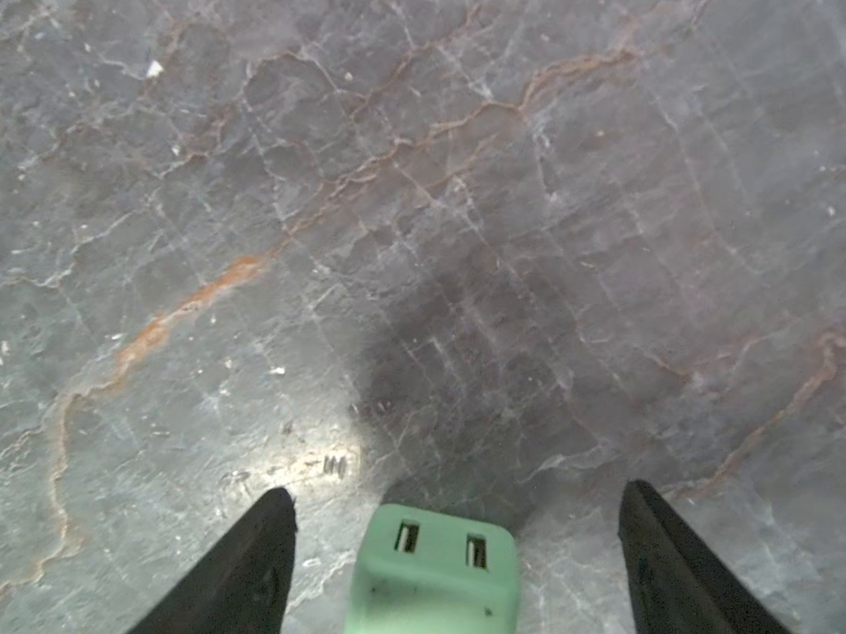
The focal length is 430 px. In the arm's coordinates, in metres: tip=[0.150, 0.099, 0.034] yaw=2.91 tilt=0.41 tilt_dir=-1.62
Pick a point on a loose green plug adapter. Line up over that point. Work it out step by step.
Loose green plug adapter: at (433, 583)
Going straight down, the gripper lands at: (463, 459)
Gap right in the picture ≈ -0.005 m
Gap up in the picture ≈ -0.017 m
Picture right, in the arm's axes = (cos(yaw), sin(yaw)) = (cos(2.91), sin(2.91)) = (-0.973, 0.230)
Picture up, in the arm's axes = (-sin(yaw), cos(yaw)) = (-0.230, -0.973)
Move = gap right × picture right + gap up × picture up = -0.005 × (-0.973, 0.230) + (-0.017) × (-0.230, -0.973) = (0.009, 0.015) m
Target = tip + move = (0.150, 0.099) + (0.009, 0.015) = (0.159, 0.114) m
Length of the move = √(0.009² + 0.015²) = 0.017 m
Lined up already (within 0.02 m)? 0.017 < 0.02, so yes
